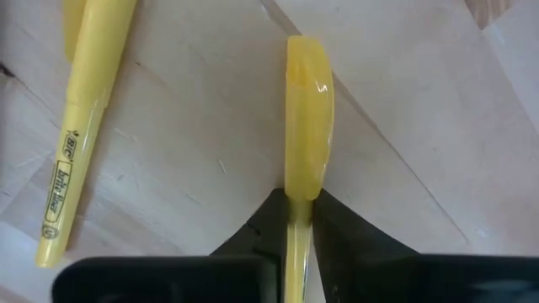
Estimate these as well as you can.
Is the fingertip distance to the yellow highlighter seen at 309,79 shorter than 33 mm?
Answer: No.
